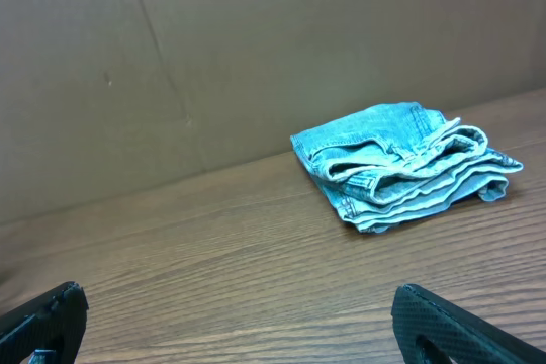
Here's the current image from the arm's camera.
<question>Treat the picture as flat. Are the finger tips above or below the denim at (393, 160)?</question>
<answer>below</answer>
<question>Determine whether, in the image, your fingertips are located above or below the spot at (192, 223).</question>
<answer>below</answer>
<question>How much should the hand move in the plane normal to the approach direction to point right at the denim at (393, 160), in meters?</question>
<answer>right: 0.191, down: 0.075</answer>
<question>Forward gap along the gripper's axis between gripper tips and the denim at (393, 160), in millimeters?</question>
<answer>311</answer>
